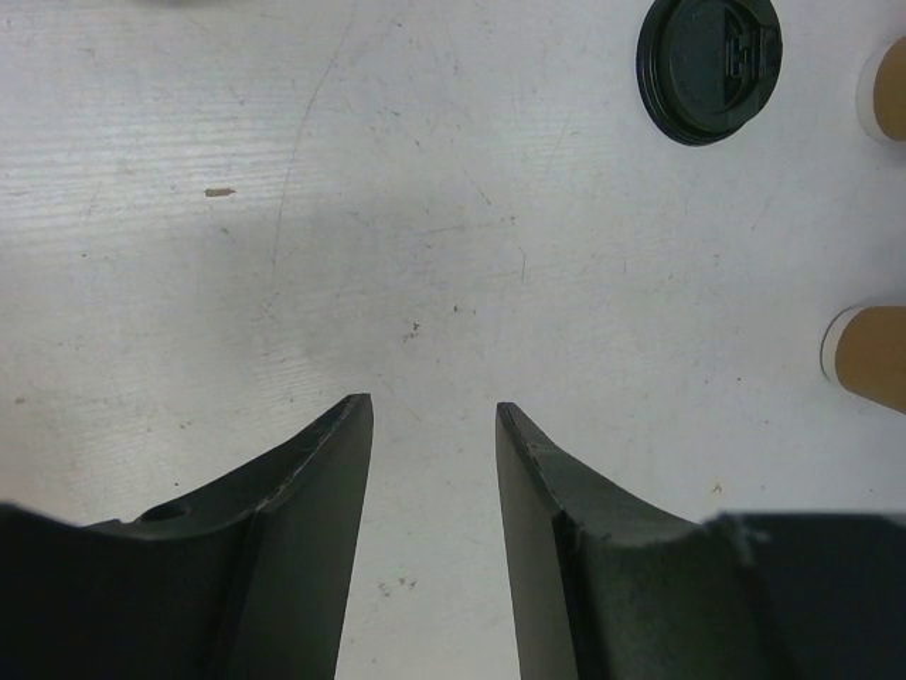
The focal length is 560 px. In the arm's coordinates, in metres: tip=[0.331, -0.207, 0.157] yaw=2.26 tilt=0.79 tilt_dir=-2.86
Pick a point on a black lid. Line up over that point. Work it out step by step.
Black lid: at (709, 53)
Where the gripper would land: (337, 332)
Gap right in the image ≈ 0.204 m
Gap up in the image ≈ 0.150 m
Image right, in the arm's axes = (cos(yaw), sin(yaw)) = (cos(2.26), sin(2.26)) = (-0.636, 0.772)
Image up, in the arm's axes = (-sin(yaw), cos(yaw)) = (-0.772, -0.636)
Move = gap right × image right + gap up × image up = 0.204 × (-0.636, 0.772) + 0.150 × (-0.772, -0.636) = (-0.246, 0.062) m
Target = tip + move = (0.331, -0.207) + (-0.246, 0.062) = (0.085, -0.145) m
Length of the move = √((-0.246)² + 0.062²) = 0.254 m
Already lined up (within 0.02 m)? 0.254 ≥ 0.02, so no
